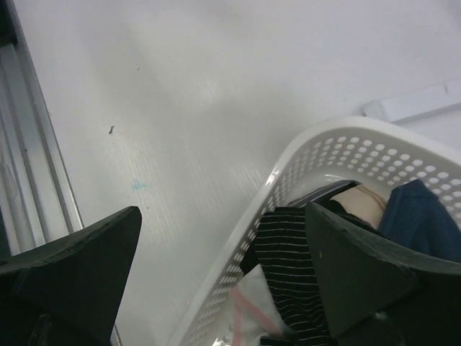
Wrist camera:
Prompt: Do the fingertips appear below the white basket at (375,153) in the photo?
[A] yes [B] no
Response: A

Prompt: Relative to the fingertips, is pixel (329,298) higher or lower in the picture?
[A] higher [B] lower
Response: B

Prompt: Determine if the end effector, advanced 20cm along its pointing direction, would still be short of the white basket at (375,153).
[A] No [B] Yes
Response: A

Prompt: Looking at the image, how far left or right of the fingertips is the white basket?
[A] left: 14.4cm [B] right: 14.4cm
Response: B

